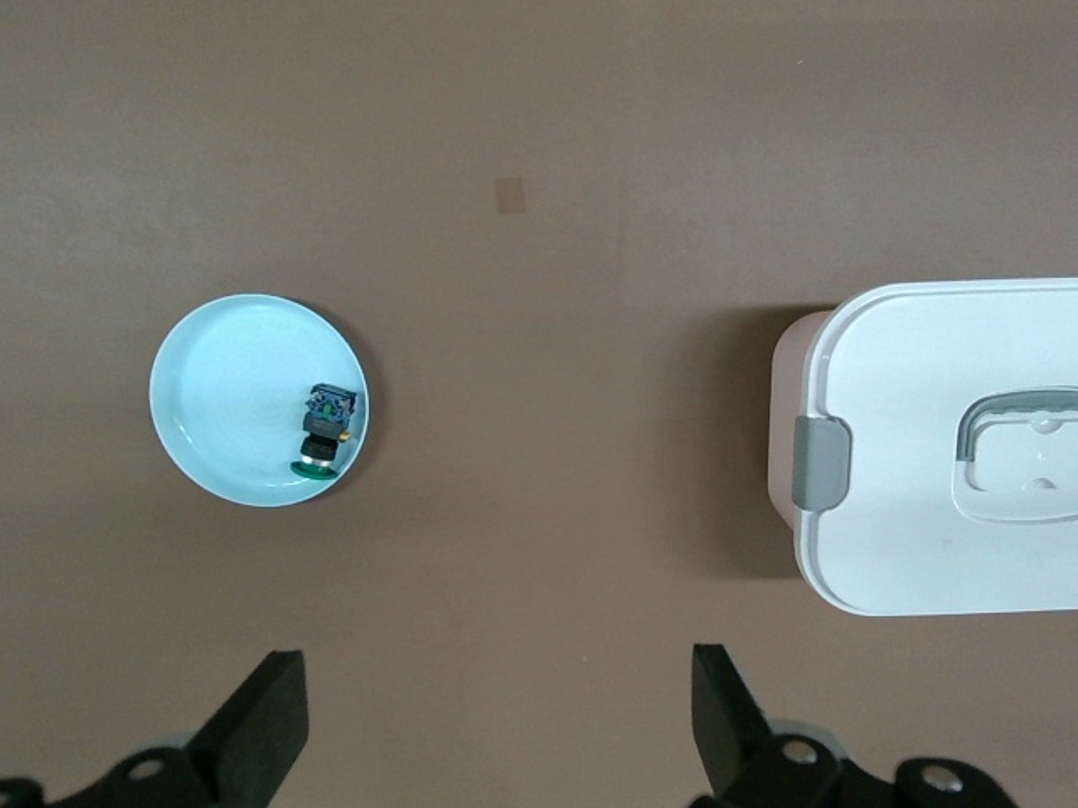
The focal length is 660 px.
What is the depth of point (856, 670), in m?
0.642
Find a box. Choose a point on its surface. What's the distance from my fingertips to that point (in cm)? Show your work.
Where the fingertips would meet: pixel (503, 657), depth ~ 16.4 cm
Box: pixel (944, 455), depth ~ 44.9 cm
Ahead = object depth - fingertip depth = 44.9 - 16.4 = 28.5 cm
Right of the fingertips ~ 28.7 cm
Down from the fingertips ~ -3.2 cm
Total distance = sqrt(ahead**2 + right**2 + down**2) = sqrt(28.5**2 + 28.7**2 + (-3.2)**2) = 40.6 cm
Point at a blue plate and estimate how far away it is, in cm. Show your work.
Position in the image: (202, 419)
Edges: (149, 401), (369, 401)
Span in pixels = 369 - 149 = 220 px
Real span ~ 18.7 cm
Depth = focal length * real span / span in pixels = 660 * 18.7 / 220 = 56.1 cm
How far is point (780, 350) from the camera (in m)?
0.551
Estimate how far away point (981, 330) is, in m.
0.431
